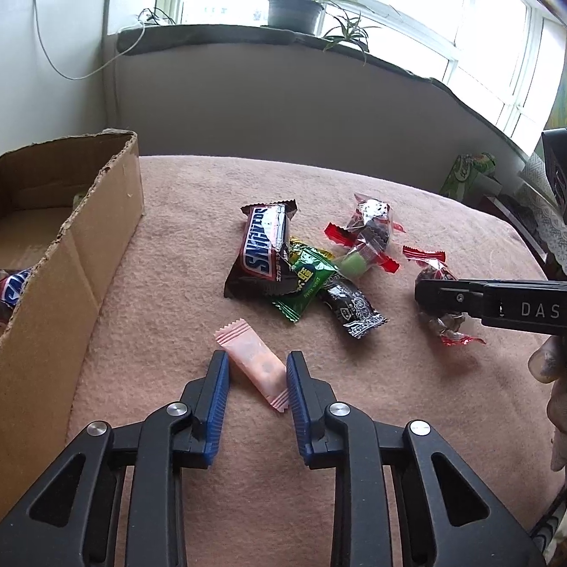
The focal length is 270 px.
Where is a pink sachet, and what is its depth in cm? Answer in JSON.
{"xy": [264, 369], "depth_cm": 11.9}
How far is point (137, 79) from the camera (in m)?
0.45
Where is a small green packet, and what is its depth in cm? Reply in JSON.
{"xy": [312, 268], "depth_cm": 15.7}
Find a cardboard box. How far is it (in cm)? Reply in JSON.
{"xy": [68, 253], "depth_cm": 8.5}
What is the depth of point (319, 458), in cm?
6.3
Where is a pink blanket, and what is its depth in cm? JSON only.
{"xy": [259, 508], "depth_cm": 8.2}
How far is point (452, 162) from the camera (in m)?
0.69
